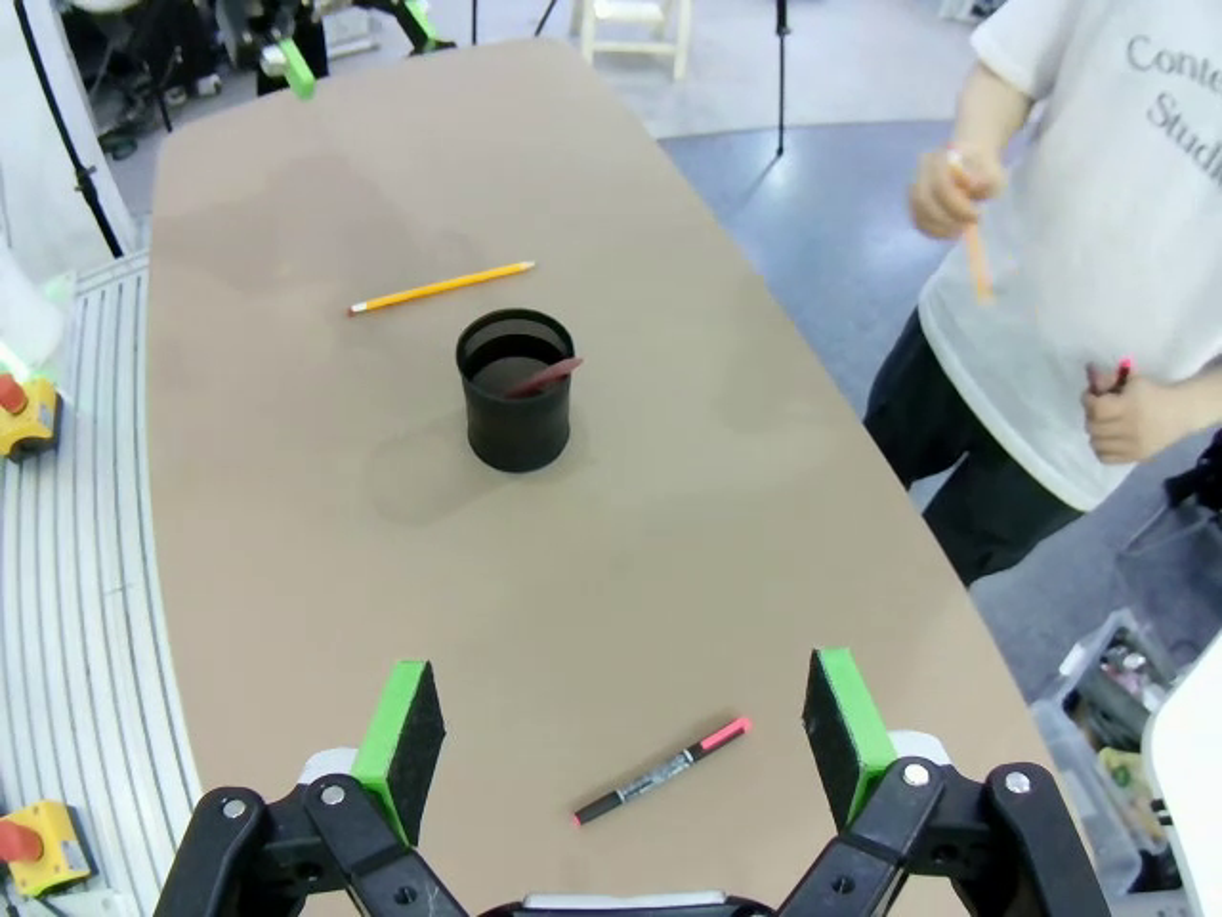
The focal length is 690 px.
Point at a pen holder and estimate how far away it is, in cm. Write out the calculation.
Position in the image: (520, 434)
Edges: (515, 310), (515, 470)
Size in the image = 470 − 310 = 160 px
Physical size ≈ 12.1 cm
Depth = focal length × physical size ÷ size in the image = 690 × 12.1 ÷ 160 = 52.2 cm
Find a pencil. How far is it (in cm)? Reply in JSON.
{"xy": [524, 266], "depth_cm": 63.7}
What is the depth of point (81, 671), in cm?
53.1
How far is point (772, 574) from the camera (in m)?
0.517
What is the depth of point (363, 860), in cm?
7.9
